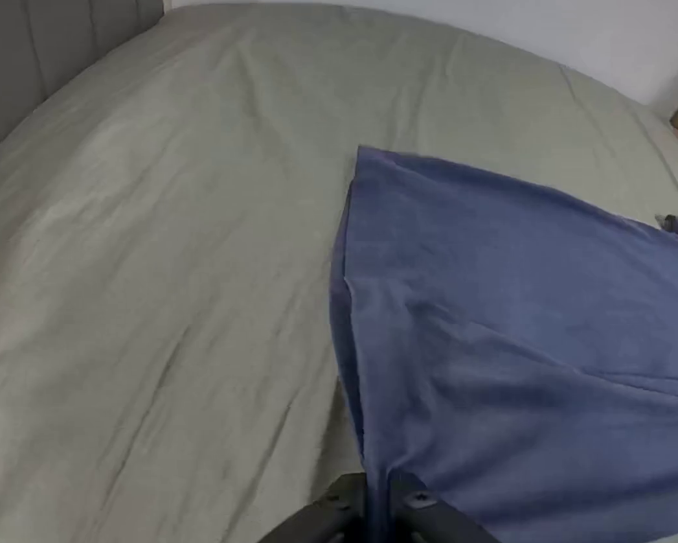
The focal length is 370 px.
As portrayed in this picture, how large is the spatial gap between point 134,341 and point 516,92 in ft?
2.116

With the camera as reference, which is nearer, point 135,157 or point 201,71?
point 135,157

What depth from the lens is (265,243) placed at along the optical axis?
10.90 inches

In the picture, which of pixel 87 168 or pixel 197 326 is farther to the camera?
pixel 87 168

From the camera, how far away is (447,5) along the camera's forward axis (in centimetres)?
75.5

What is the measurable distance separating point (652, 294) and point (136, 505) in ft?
1.448

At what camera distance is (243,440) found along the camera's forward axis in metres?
0.189

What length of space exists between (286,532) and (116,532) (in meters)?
0.161

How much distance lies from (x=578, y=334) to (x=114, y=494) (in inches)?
12.75

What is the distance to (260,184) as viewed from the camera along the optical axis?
31.9cm

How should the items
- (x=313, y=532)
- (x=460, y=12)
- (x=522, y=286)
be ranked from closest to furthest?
(x=313, y=532)
(x=522, y=286)
(x=460, y=12)

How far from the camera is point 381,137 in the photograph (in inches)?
15.12

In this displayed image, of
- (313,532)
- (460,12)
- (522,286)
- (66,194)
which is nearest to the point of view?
(313,532)

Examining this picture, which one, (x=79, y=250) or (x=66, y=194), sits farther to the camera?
(x=66, y=194)

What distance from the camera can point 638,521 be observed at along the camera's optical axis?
137mm

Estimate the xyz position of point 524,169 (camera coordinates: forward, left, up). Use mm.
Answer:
(386, -211, 125)

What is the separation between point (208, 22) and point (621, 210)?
82.3 centimetres

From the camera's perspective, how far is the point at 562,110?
1.773 ft

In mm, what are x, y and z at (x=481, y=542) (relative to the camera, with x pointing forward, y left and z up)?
(59, -29, -57)

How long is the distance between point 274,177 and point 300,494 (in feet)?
0.840

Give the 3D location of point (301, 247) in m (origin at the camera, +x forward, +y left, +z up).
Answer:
(0.277, 0.028, 0.019)

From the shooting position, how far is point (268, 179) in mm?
324

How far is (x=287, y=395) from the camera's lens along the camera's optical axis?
0.207 metres
